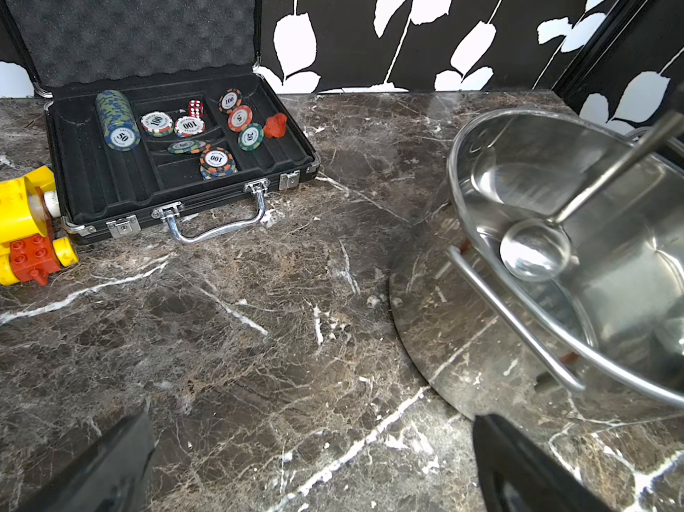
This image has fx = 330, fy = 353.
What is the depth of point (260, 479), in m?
0.267
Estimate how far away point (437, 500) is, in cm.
27.8
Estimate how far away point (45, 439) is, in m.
0.258
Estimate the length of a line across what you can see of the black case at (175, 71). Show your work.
True span ≈ 29.6 cm
Edges: (45, 108), (260, 48)
Span in pixels = √((260 − 45)² + (108 − 48)²) = 223 px
